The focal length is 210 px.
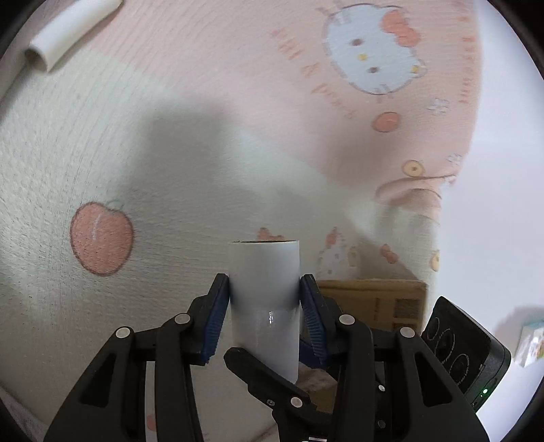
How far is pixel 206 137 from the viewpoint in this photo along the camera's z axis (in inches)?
7.47

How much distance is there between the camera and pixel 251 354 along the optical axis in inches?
4.16

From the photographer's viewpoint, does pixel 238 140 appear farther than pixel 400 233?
No

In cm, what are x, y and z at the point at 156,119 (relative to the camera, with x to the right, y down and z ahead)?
(-9.8, -9.5, 14.8)

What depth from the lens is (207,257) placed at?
0.625ft

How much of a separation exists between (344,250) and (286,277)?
1.196ft

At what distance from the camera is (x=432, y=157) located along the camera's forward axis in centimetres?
37.8

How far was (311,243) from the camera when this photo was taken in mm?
332

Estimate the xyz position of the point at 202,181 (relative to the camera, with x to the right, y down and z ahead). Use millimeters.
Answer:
(-62, -42, 188)

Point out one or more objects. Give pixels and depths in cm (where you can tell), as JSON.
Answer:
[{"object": "small box", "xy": [530, 343]}, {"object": "white roll", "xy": [265, 306], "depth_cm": 10.4}, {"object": "cardboard box", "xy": [374, 299], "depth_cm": 24.2}, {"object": "cartoon blanket", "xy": [169, 153], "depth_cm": 16.1}]

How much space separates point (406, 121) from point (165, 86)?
396 millimetres

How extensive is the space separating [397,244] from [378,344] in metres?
0.50

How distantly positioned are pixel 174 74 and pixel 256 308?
0.21 m

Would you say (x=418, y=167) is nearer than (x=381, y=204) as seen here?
Yes

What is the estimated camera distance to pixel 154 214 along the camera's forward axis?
152 millimetres

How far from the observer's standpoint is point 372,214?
51.8 centimetres

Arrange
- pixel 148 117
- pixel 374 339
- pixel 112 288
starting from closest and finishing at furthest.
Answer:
pixel 374 339 → pixel 112 288 → pixel 148 117

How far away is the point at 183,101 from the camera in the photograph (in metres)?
0.16
